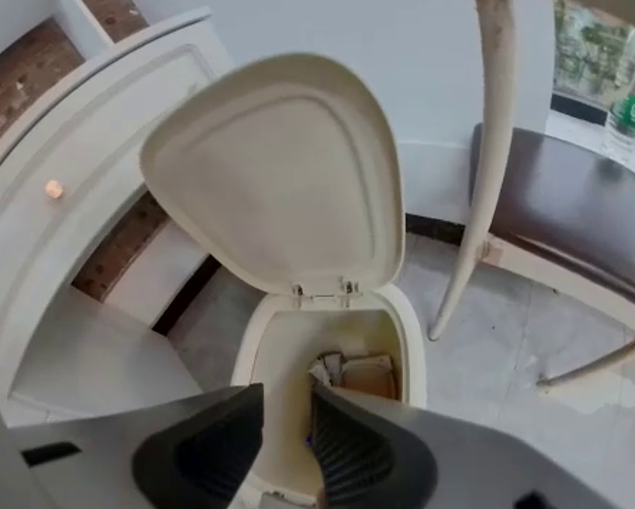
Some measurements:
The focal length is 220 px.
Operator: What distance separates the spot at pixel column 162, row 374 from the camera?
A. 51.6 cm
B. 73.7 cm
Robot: A.
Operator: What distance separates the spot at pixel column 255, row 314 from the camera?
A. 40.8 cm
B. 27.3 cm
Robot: B.
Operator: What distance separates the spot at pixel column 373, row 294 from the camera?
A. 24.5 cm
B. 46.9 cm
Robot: A.
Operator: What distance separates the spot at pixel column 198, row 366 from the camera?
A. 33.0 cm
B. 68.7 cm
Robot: B.
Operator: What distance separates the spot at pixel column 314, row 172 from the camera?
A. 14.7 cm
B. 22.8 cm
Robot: A.
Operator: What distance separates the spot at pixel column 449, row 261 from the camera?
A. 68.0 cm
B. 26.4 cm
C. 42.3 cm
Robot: A.
